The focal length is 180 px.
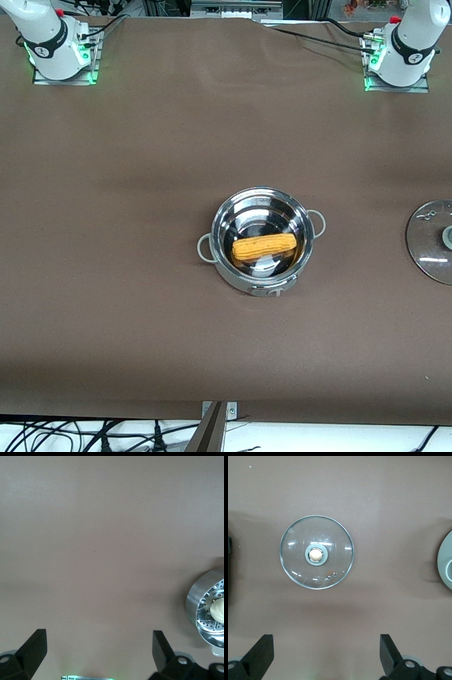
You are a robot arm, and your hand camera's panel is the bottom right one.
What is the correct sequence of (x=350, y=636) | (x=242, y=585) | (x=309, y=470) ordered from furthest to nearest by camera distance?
(x=350, y=636) → (x=242, y=585) → (x=309, y=470)

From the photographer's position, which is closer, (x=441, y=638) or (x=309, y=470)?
(x=309, y=470)

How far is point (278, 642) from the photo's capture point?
0.629 meters

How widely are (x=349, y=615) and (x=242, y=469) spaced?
575 mm

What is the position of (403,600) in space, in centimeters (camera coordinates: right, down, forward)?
(21.8, 11.1, 62.4)

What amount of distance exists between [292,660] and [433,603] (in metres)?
0.541

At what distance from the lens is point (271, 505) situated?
1.849 ft

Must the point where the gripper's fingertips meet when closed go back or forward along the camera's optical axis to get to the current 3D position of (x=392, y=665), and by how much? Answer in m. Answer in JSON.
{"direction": "back", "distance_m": 0.049}

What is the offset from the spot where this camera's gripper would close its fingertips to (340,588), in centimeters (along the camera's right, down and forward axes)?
(1.4, 0.4, 44.7)

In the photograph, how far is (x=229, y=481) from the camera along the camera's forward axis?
549 millimetres

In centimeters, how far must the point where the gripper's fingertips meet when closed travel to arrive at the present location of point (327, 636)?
50.2

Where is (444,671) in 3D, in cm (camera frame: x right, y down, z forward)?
(5.7, 5.6, 9.7)

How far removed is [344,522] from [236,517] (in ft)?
1.116

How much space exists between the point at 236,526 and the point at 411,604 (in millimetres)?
637

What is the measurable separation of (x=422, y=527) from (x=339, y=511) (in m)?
0.276

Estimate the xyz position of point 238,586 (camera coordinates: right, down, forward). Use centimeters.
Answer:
(-33.9, 6.3, 59.6)

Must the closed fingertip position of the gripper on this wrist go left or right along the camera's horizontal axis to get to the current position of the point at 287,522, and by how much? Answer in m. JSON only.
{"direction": "left", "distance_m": 0.154}

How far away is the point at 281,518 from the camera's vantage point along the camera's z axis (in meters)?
0.571

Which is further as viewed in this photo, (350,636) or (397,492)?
(350,636)

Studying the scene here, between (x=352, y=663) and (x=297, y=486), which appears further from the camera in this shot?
(x=352, y=663)

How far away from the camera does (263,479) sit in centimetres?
55.2

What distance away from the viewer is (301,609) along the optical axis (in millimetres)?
615

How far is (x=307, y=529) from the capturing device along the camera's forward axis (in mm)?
579

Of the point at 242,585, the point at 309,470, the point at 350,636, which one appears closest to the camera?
the point at 309,470

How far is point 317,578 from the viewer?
1.977 ft

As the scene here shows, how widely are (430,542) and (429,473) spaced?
215 mm

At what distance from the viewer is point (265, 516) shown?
0.568 meters
